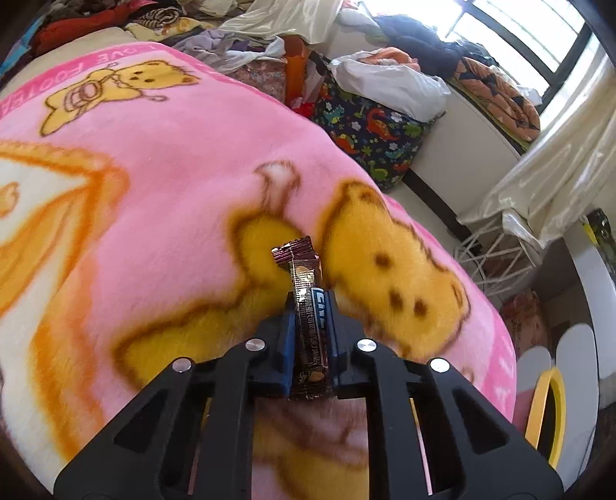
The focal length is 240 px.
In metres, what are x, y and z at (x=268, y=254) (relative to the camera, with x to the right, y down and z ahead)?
(-0.019, 0.005, 0.112)

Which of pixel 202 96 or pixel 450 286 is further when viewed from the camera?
pixel 202 96

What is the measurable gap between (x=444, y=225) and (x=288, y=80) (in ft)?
3.975

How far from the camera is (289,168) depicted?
0.138 meters

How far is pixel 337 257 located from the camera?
131 mm

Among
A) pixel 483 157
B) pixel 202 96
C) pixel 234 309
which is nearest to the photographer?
pixel 234 309

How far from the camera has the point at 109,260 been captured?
2.89 inches

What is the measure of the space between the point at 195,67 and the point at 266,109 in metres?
0.189

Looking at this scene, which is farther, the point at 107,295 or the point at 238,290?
the point at 238,290

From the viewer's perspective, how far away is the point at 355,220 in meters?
0.149

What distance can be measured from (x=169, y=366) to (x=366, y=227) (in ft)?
0.436

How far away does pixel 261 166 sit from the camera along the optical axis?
0.133 metres

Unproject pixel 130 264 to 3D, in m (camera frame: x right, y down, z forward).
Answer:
(-0.074, 0.008, 0.079)

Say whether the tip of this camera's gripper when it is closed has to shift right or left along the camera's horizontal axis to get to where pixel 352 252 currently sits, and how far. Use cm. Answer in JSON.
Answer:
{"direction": "right", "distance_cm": 2.7}

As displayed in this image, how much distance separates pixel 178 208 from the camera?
0.332ft

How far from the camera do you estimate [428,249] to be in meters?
0.186

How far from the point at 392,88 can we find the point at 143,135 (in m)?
0.813

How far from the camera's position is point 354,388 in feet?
0.213

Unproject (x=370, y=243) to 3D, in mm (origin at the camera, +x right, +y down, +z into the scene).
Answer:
(39, -1, 145)

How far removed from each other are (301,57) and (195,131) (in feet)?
4.125

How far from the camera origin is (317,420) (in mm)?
88

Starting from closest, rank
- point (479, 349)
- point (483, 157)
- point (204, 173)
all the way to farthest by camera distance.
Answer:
point (204, 173)
point (479, 349)
point (483, 157)

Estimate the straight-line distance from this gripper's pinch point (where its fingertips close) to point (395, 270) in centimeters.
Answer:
6.2

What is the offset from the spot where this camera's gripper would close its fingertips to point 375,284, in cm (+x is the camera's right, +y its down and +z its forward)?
(4.0, -1.1, 0.4)

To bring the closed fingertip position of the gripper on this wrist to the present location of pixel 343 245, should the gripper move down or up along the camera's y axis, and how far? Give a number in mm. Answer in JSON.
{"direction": "up", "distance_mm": 34}

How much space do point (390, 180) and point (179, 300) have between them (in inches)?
41.90

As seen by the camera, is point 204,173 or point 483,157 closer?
point 204,173
